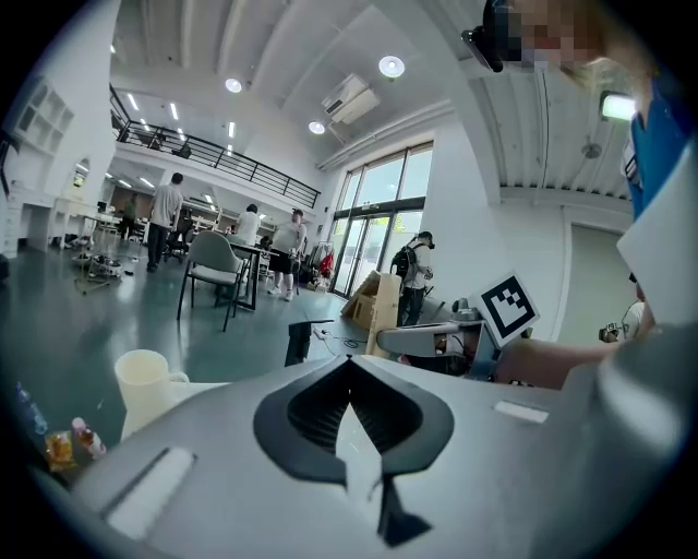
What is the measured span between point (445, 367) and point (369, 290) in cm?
260.7

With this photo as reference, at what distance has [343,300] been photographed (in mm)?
4112

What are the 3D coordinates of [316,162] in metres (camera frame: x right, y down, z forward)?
(-1.219, -4.538, 5.884)

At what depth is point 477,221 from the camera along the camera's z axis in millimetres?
2101

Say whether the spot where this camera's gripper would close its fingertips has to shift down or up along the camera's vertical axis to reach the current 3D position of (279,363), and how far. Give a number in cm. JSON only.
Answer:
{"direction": "down", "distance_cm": 61.1}

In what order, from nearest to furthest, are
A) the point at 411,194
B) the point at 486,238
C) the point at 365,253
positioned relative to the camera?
the point at 486,238 → the point at 411,194 → the point at 365,253

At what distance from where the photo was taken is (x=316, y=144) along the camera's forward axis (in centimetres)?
557.8

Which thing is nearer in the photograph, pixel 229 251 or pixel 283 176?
pixel 229 251

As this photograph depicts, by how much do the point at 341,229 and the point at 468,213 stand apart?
366.9 centimetres

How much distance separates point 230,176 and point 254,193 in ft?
3.19

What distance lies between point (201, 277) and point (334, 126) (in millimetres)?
5903

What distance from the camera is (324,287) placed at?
462.0 centimetres

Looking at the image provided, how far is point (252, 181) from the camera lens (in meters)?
4.64

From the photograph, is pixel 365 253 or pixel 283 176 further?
pixel 283 176

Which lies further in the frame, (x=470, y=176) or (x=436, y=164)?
(x=436, y=164)

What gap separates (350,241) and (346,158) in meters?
3.14

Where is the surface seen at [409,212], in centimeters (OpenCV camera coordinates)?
(141.6, -139.0, 346.1)

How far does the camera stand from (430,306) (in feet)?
6.88

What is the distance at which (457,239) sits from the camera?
7.607 feet

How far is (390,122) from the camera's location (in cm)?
330.3

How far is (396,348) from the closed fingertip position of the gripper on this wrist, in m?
0.09

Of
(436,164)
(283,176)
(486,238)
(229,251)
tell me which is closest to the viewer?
(229,251)

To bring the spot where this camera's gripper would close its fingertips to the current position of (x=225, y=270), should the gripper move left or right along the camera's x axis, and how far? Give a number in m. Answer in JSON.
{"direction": "left", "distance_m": 0.973}

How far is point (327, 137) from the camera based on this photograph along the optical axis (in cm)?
504.9

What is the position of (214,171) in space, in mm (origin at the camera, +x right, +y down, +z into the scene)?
(-4085, -3142, 3758)

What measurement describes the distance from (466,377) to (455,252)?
274.2 centimetres

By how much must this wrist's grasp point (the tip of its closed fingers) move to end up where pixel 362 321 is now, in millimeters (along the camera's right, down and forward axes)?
(239, 698, 2403)
